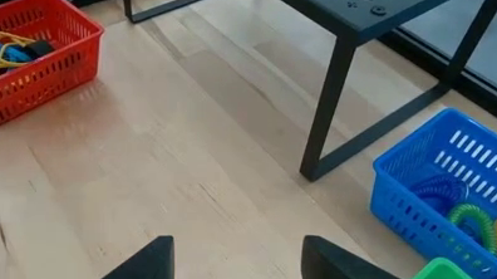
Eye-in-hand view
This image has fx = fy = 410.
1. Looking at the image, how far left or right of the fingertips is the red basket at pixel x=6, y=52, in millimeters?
About 214 mm to the left, I think.
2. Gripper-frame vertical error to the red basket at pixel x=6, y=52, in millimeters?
The up/down offset of the red basket at pixel x=6, y=52 from the tool axis, in the gripper frame, is 37 mm up.
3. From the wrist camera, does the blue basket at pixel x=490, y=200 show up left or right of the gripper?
It's right for the blue basket at pixel x=490, y=200.
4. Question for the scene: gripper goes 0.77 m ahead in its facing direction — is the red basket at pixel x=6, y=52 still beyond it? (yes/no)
No
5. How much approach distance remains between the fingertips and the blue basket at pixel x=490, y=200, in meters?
0.231 m from the fingertips.
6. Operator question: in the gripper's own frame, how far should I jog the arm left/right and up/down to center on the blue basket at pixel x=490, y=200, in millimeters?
Go 238 mm to the right and 81 mm down.
